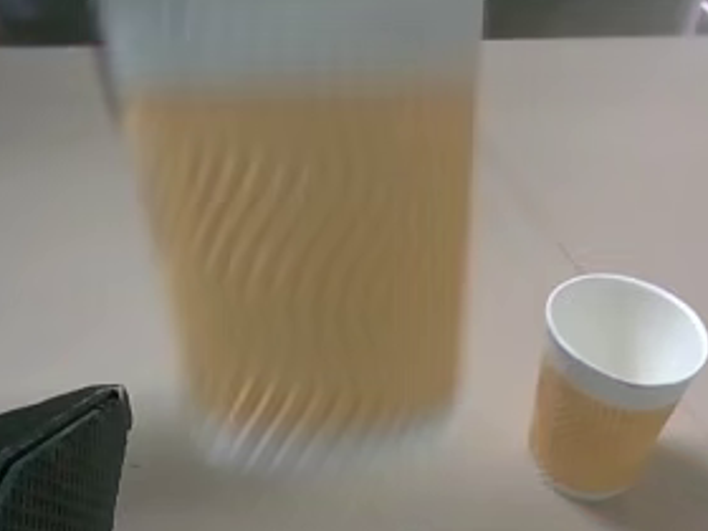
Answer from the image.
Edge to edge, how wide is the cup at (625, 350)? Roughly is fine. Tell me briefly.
Something like 61 mm.
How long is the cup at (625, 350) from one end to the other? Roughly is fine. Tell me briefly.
101 mm, roughly.
